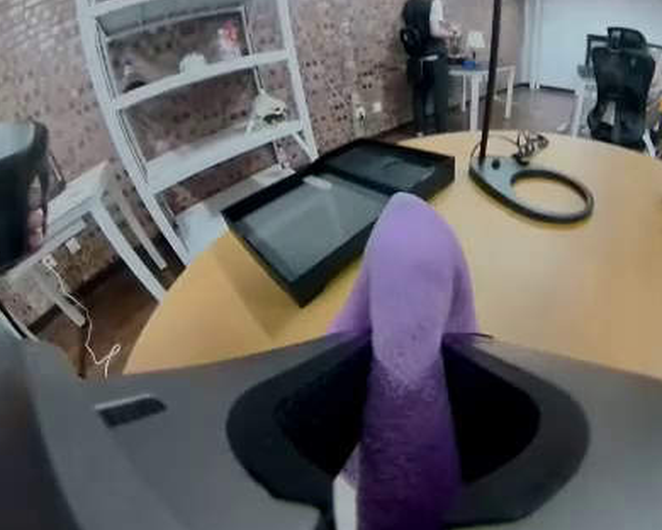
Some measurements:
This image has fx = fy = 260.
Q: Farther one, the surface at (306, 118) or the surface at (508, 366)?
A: the surface at (306, 118)
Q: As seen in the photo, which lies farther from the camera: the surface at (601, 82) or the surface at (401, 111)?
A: the surface at (401, 111)
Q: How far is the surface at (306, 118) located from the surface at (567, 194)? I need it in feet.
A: about 4.9 feet
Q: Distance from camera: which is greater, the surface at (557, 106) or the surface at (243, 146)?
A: the surface at (557, 106)
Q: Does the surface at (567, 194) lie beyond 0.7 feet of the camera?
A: yes
